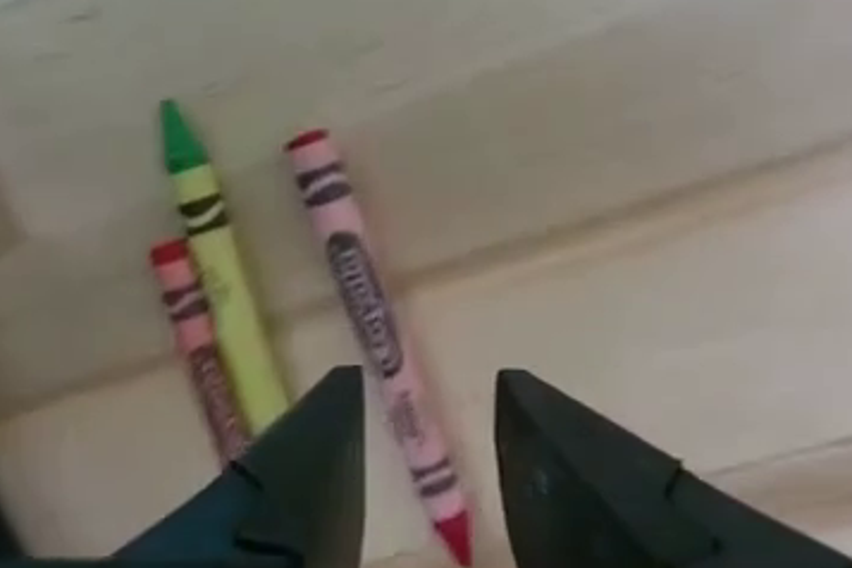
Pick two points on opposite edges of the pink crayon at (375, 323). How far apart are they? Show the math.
Physical span ≈ 9.3 cm
Edge pixels: (305, 135), (466, 566)
Span in pixels = √((466 − 305)² + (566 − 135)²) = 460 px
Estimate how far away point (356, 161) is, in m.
0.14
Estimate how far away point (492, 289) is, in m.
0.15
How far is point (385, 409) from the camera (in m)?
0.15
